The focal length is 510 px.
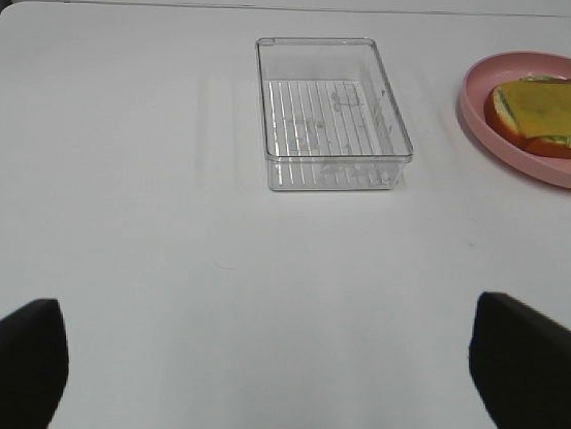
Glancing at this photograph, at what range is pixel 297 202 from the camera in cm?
46.6

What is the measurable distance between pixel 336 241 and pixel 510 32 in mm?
440

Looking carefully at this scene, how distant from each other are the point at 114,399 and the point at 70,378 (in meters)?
0.034

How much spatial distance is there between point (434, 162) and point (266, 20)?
11.90 inches

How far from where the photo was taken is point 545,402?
0.098m

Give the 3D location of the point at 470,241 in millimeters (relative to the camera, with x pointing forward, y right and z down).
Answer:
(453, 161, 23)

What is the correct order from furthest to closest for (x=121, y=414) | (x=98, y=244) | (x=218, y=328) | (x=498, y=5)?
(x=498, y=5), (x=98, y=244), (x=218, y=328), (x=121, y=414)

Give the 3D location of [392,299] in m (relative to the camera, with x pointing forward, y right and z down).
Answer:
(0.409, 0.085, 0.067)

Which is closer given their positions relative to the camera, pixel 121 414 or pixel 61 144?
pixel 121 414

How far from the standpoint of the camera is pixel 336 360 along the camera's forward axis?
37.2cm

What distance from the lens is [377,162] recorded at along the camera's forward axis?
45.2cm

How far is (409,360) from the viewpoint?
0.378m

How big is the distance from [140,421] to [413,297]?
22.1 centimetres

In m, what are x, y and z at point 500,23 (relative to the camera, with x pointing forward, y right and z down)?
(0.698, 0.290, -0.259)

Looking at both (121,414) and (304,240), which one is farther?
(304,240)

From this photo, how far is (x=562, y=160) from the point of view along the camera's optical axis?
51.6 cm

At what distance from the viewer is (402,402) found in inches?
14.06

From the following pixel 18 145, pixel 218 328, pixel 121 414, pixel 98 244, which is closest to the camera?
pixel 121 414

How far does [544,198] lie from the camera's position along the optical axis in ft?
1.619

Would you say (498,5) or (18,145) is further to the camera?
(498,5)

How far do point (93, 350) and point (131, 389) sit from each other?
0.041 metres

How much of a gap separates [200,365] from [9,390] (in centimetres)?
27.5

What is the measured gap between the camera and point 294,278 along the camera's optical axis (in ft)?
1.355
